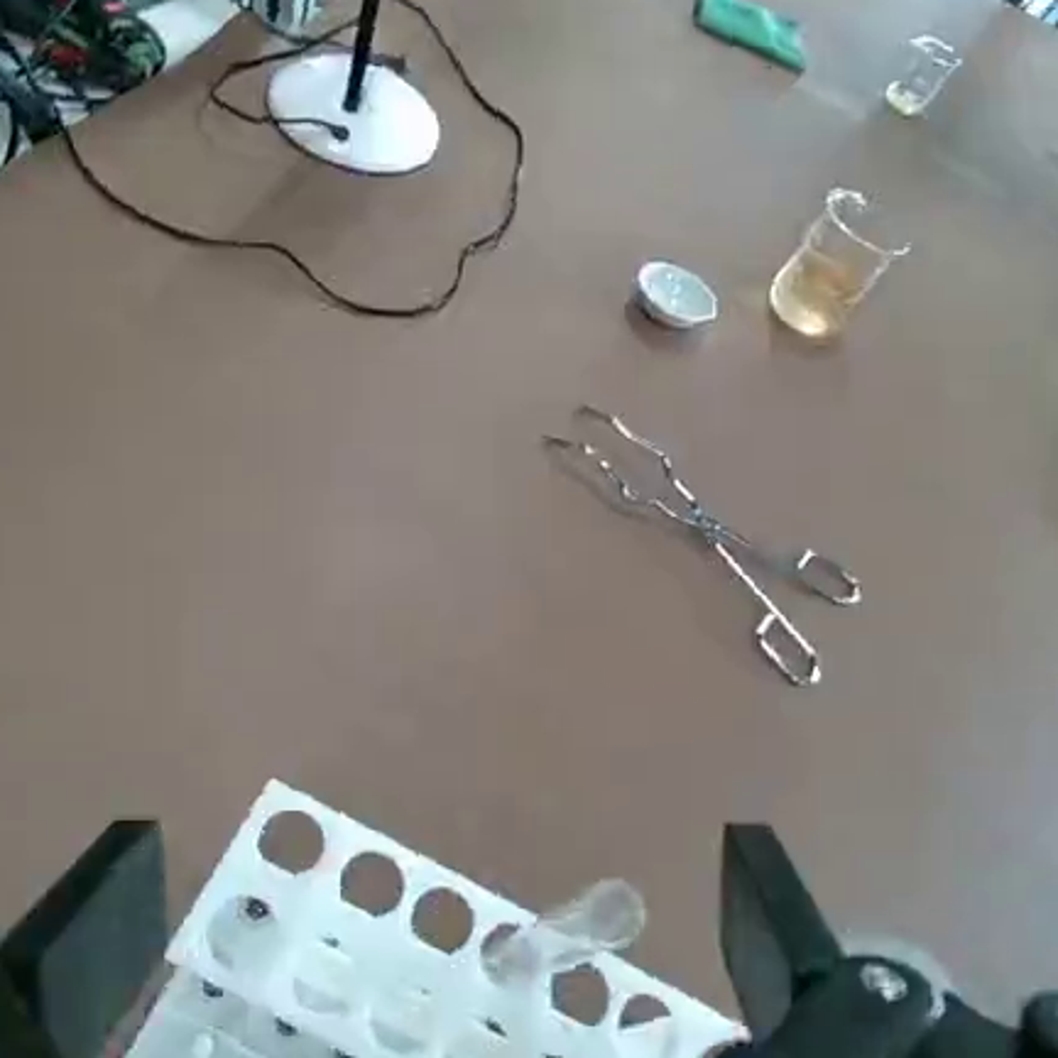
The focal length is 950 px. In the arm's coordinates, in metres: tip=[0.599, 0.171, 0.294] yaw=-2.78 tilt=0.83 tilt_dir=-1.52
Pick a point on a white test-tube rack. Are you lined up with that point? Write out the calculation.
White test-tube rack: pixel (304, 995)
Going straight down, the gripper lands at: (295, 1035)
Error right in the image: about 0.001 m
Error up in the image: about 0.012 m
Image right, in the arm's axes = (cos(yaw), sin(yaw)) = (cos(-2.78), sin(-2.78)) = (-0.935, -0.354)
Image up, in the arm's axes = (-sin(yaw), cos(yaw)) = (0.354, -0.935)
Move = error right * image right + error up * image up = 0.001 * (-0.935, -0.354) + 0.012 * (0.354, -0.935) = (0.003, -0.012) m
New position = tip + move = (0.599, 0.171) + (0.003, -0.012) = (0.602, 0.159) m
Length of the move = sqrt(0.003^2 + (-0.012)^2) = 0.012 m
Lined up (within 0.02 m)? 0.012 < 0.02, so yes
